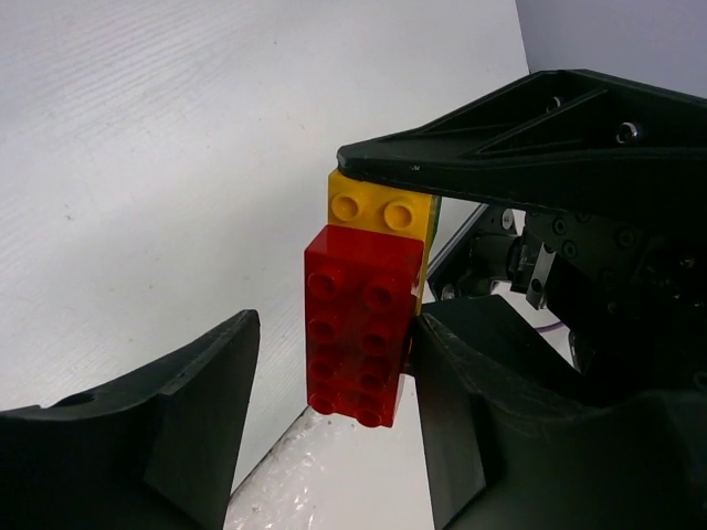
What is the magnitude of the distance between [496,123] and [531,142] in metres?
0.020

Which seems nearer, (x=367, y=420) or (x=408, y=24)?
(x=367, y=420)

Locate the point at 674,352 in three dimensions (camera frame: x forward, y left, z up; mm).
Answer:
(125, -95, -24)

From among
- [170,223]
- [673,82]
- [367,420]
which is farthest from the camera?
[673,82]

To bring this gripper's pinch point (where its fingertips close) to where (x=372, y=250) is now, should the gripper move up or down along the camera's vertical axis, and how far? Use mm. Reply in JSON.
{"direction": "up", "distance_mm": 23}

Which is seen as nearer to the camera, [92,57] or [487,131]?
[487,131]

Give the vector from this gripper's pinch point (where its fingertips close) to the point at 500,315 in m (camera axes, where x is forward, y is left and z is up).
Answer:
(0.030, -0.069, -0.001)

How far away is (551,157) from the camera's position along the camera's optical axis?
105 millimetres

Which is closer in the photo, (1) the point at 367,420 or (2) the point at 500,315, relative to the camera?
(1) the point at 367,420

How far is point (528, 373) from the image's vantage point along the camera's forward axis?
6.00 inches

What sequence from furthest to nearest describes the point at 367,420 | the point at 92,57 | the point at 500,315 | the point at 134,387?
the point at 92,57 → the point at 500,315 → the point at 367,420 → the point at 134,387

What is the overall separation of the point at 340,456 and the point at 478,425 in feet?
1.410

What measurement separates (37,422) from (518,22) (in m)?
0.694

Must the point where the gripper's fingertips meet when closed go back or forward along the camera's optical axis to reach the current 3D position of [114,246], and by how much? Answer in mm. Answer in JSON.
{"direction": "forward", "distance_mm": 137}

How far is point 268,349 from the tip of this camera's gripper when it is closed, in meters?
0.248

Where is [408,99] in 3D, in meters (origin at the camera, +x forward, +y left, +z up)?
(0.455, -0.062, 0.182)

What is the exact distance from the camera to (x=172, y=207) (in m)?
0.308

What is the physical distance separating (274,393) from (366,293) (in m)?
0.301

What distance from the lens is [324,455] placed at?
1.470 feet

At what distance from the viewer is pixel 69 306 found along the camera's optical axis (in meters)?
0.273

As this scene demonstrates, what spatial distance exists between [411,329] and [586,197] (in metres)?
0.063

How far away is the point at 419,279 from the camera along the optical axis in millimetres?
134

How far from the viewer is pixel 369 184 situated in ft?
0.412

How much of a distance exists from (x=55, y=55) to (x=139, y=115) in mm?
53

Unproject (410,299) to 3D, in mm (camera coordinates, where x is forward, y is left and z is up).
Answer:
(122, -17, -8)

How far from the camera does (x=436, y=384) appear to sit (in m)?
0.109

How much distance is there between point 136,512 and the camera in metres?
0.071
